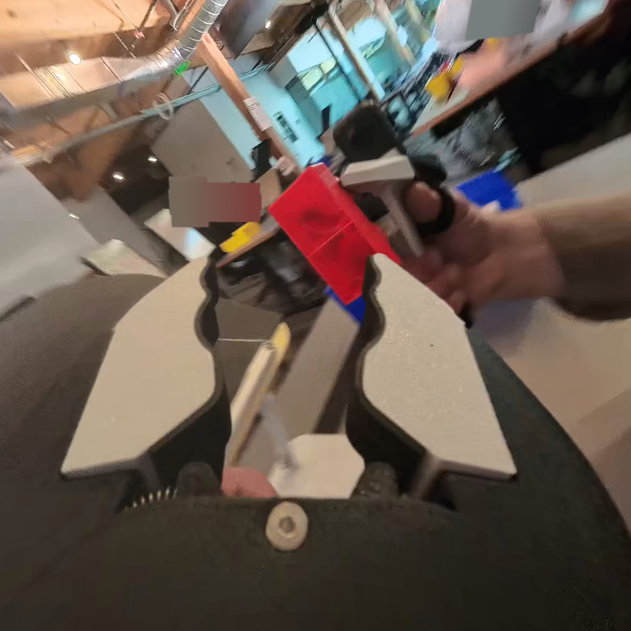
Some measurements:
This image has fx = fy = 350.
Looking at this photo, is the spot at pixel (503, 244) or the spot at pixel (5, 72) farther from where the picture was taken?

the spot at pixel (5, 72)

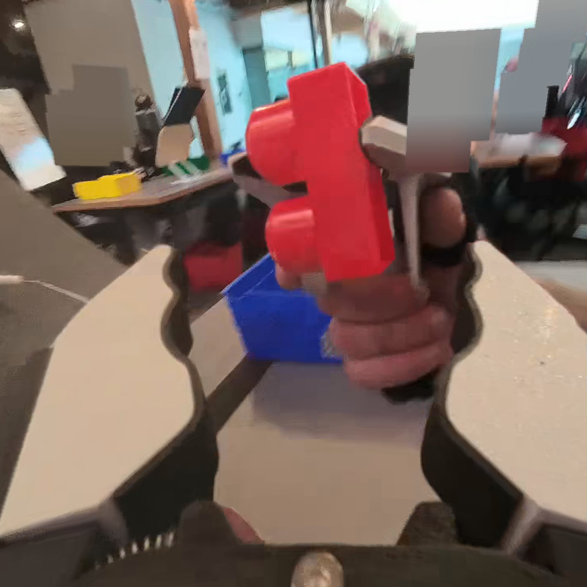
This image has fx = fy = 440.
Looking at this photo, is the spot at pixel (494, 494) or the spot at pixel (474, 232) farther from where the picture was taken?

the spot at pixel (474, 232)

